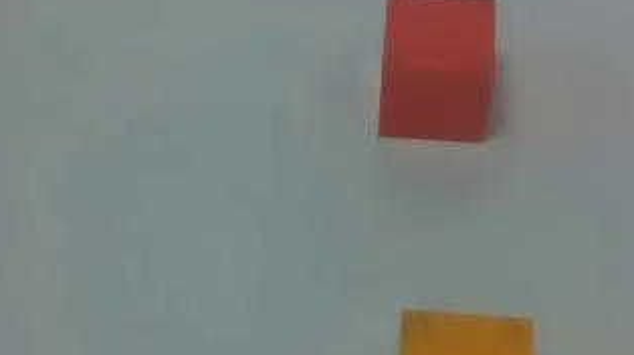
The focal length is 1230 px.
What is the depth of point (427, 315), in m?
0.37
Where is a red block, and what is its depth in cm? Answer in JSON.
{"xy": [441, 35], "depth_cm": 44.5}
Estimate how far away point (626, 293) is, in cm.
42.4
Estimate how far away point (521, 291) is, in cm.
42.4
